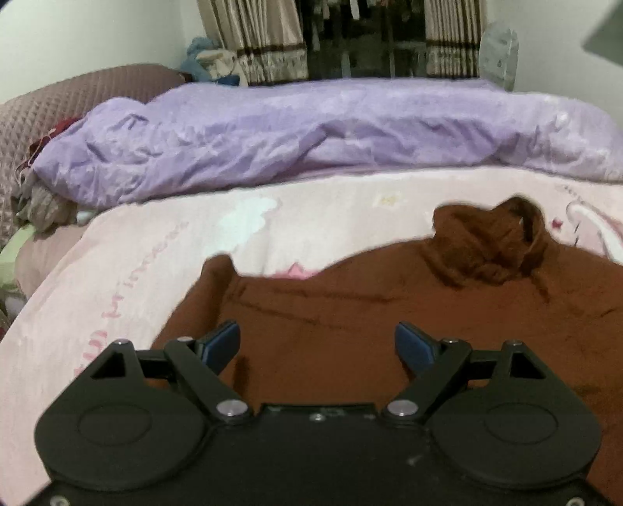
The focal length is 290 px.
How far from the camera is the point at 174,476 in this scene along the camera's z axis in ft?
0.117

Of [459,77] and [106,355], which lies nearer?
[106,355]

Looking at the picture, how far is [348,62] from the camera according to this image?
292.5cm

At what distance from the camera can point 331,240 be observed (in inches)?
13.33

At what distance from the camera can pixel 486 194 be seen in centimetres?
38.5

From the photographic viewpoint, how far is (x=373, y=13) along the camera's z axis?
2.217m

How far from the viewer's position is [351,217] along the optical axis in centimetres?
37.2

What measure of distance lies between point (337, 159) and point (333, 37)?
3.117 meters

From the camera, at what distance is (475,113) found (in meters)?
0.506

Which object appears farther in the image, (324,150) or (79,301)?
(324,150)

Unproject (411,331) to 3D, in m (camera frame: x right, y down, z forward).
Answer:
(0.042, 0.035, 0.123)

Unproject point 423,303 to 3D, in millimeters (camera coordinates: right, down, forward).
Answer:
(76, 36, 199)

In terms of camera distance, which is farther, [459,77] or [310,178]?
[459,77]

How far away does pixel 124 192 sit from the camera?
1.745 ft

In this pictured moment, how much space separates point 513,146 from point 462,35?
2200mm

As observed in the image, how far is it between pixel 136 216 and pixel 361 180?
1.378 ft

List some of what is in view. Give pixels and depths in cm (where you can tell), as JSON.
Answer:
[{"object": "pink sheet", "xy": [156, 249], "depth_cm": 37.6}, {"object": "purple duvet", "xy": [296, 132], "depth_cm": 52.1}, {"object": "brown garment", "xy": [351, 311]}]

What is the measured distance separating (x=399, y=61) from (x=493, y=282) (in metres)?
3.527
